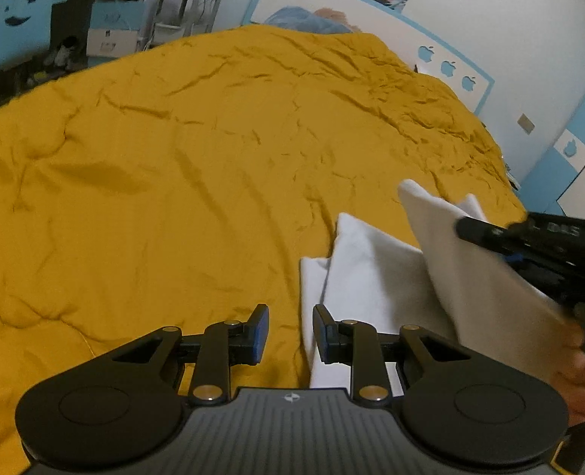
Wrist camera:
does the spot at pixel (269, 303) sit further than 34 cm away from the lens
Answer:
No.
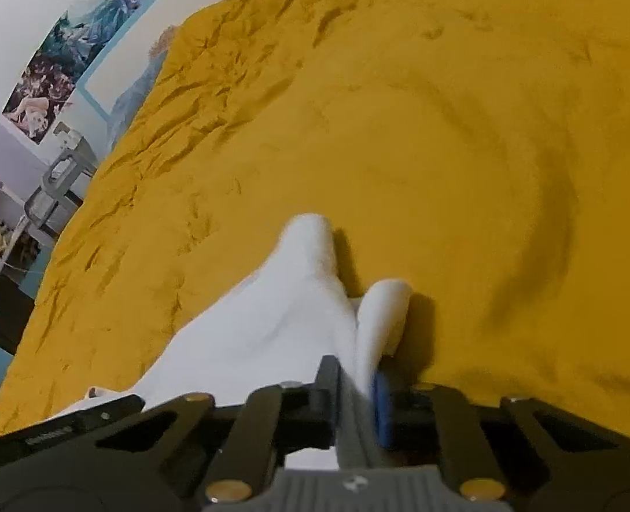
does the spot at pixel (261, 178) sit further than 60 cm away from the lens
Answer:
No.
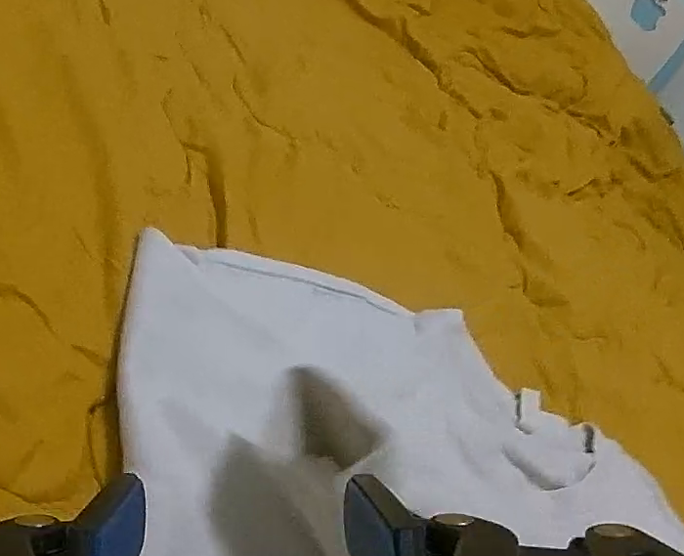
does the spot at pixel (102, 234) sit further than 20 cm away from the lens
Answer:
Yes.
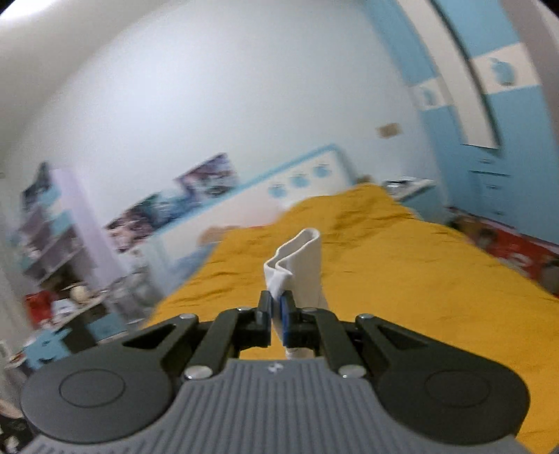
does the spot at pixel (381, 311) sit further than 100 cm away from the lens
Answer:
No.
